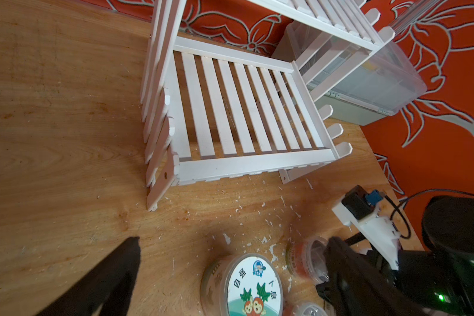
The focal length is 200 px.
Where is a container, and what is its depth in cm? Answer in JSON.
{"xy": [240, 287], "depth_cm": 23.6}
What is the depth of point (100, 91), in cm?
35.5
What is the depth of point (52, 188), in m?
0.265
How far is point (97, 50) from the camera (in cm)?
39.0
